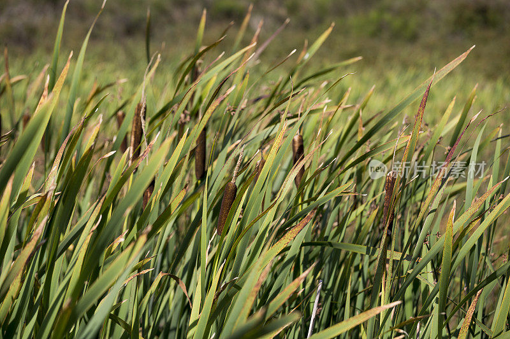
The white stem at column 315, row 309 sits 5.4 feet from the camera.
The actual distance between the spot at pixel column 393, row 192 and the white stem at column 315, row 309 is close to 1.3 feet.
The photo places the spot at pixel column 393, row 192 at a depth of 5.3 feet.
